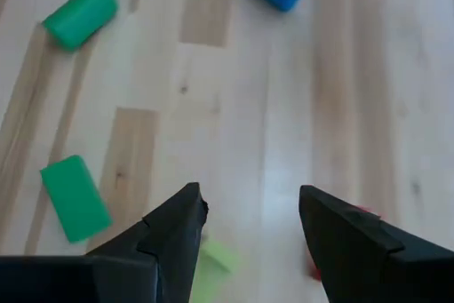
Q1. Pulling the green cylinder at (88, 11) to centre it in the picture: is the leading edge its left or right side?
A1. right

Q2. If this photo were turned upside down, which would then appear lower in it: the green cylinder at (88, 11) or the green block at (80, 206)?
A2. the green cylinder

